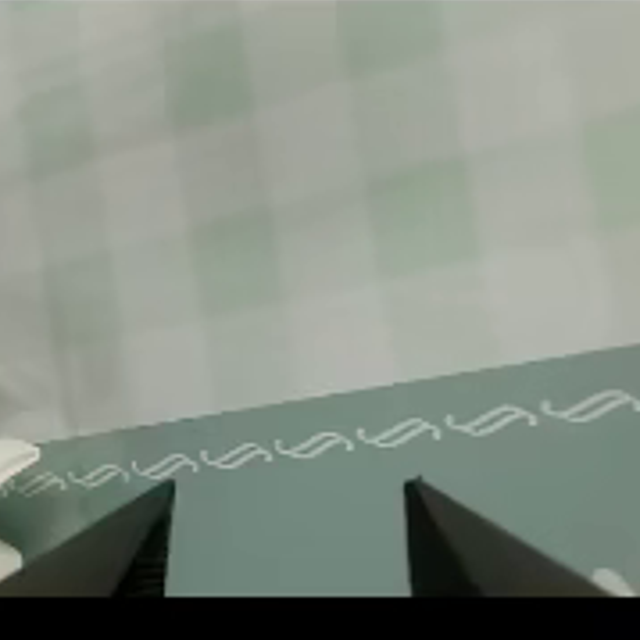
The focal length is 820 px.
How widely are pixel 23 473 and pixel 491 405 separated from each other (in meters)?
0.222

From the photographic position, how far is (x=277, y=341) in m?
0.333

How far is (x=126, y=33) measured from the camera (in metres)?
0.362

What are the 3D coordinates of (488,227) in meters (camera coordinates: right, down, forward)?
(0.061, -0.034, 0.304)

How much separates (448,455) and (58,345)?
0.609ft

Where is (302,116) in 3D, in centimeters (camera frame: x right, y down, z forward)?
(-0.7, -8.2, 33.3)

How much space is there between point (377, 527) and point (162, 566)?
14.8cm

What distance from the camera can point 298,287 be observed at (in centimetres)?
33.1

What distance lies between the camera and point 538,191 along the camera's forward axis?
0.980ft

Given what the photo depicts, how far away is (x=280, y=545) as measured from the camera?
328 mm

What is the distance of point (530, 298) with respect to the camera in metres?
0.297

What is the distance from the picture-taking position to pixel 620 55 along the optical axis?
0.954 ft

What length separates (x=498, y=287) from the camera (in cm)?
30.2

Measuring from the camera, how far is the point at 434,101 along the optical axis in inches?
12.34

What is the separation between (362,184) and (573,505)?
0.142 meters

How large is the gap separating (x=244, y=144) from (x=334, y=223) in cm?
5.3

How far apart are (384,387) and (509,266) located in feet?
0.213

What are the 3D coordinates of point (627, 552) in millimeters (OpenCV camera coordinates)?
(104, 79, 281)
